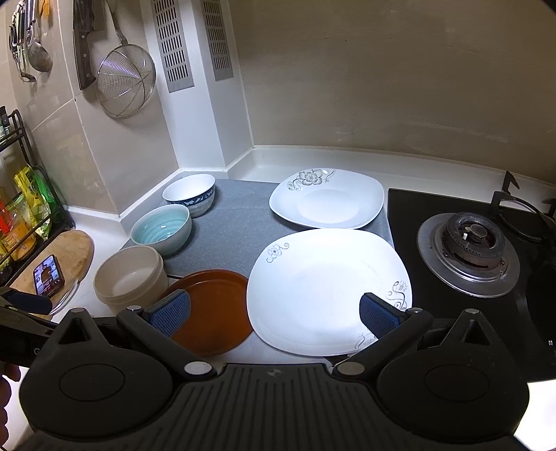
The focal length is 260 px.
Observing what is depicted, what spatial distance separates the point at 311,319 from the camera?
28.7cm

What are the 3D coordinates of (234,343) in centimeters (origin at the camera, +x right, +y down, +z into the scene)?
(-4.6, 13.3, 28.2)

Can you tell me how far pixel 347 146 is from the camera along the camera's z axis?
61.4 cm

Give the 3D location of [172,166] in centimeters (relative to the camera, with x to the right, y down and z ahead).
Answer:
(-26.5, -16.8, 63.2)

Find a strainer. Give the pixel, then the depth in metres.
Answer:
(125,81), 0.390 metres

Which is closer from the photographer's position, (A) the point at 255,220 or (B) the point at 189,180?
(A) the point at 255,220

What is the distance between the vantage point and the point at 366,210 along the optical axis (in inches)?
18.40

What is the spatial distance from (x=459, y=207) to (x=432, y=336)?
51.5cm

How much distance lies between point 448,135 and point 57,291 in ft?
3.085

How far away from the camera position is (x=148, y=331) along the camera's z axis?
0.235 feet

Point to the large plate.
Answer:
(326, 288)

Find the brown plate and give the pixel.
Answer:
(213, 310)

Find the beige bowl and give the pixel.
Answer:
(130, 277)

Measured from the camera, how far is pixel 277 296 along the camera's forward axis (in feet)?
1.071

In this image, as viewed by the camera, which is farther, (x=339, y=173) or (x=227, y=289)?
(x=339, y=173)

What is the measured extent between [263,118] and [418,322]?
0.663 meters

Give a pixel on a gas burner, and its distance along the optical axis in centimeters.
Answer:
(469, 243), 32.2 centimeters

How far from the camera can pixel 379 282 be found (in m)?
0.310

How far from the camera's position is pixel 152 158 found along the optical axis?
563 mm

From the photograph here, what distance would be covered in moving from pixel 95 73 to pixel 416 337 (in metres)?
0.584

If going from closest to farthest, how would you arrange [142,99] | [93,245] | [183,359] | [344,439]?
[344,439] < [183,359] < [142,99] < [93,245]

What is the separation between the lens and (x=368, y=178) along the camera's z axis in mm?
529
